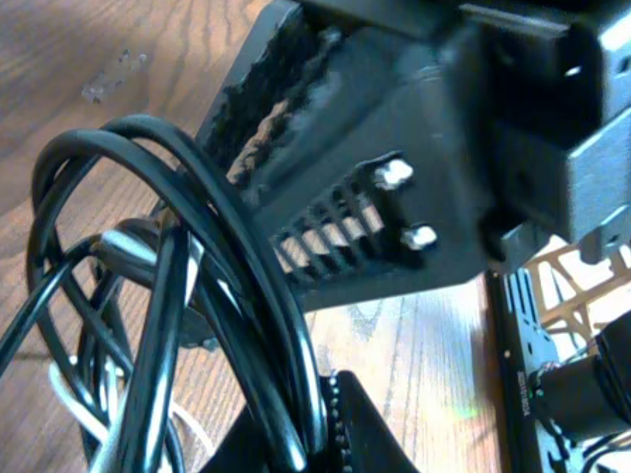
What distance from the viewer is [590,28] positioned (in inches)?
2.61

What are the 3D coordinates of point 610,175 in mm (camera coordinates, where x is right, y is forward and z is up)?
(55, 85, 11)

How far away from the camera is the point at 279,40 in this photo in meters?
0.109

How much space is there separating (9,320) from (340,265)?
0.579 ft

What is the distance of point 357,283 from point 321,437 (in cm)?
4.5

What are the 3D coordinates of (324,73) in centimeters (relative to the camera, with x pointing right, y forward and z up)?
(0.2, 8.5, 3.0)

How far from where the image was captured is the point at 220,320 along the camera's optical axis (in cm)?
7.5

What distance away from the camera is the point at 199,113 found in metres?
0.370

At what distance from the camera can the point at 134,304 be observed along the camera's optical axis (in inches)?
9.88

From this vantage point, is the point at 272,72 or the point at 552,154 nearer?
the point at 552,154

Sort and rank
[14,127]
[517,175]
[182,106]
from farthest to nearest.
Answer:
[182,106], [14,127], [517,175]

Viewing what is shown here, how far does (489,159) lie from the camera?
0.092m

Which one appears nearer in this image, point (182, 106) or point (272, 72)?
point (272, 72)

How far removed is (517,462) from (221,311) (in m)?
0.397

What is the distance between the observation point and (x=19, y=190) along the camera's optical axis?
0.241m

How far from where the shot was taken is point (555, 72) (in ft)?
0.242

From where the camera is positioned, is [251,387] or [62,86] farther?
[62,86]

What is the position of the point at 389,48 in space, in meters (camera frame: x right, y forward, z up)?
(0.012, 0.077, 0.032)

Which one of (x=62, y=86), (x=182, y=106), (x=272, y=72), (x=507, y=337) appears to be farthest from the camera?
(x=507, y=337)

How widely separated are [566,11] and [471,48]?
0.014m

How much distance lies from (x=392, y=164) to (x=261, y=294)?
35 millimetres

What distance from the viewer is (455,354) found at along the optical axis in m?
0.424

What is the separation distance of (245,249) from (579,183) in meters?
0.060
